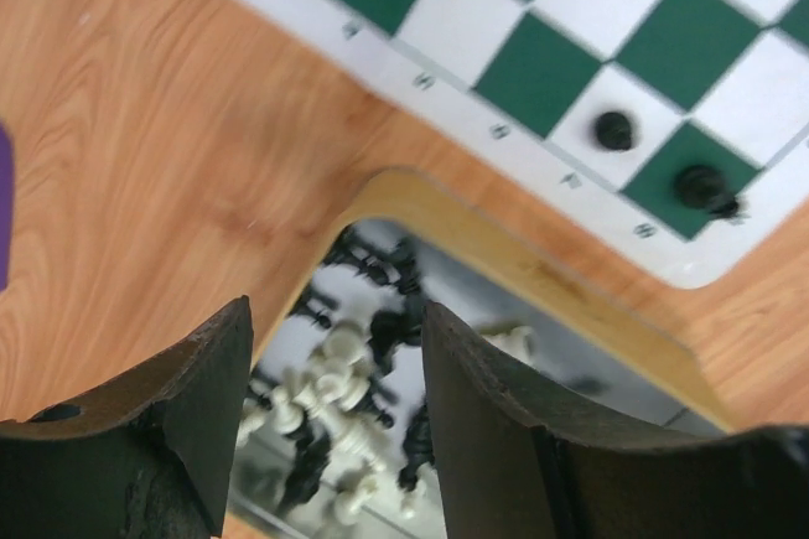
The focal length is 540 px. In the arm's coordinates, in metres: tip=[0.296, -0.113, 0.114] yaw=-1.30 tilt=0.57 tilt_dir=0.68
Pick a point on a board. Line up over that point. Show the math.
Board: pixel (688, 36)
Where the gripper would land: (394, 205)
Gap right in the picture ≈ 0.104 m
Gap up in the picture ≈ 0.073 m
Picture right, in the arm's axes = (cos(yaw), sin(yaw)) = (cos(-1.30), sin(-1.30)) = (0.267, -0.964)
Picture up, in the arm's axes = (-sin(yaw), cos(yaw)) = (0.964, 0.267)
Move = gap right · picture right + gap up · picture up = 0.104 · (0.267, -0.964) + 0.073 · (0.964, 0.267) = (0.098, -0.081) m
Target = tip + move = (0.296, -0.113) + (0.098, -0.081) = (0.394, -0.194) m
Distance to move = √(0.098² + (-0.081)²) = 0.127 m
Lined up before moving (within 0.02 m)? 0.127 ≥ 0.02, so no
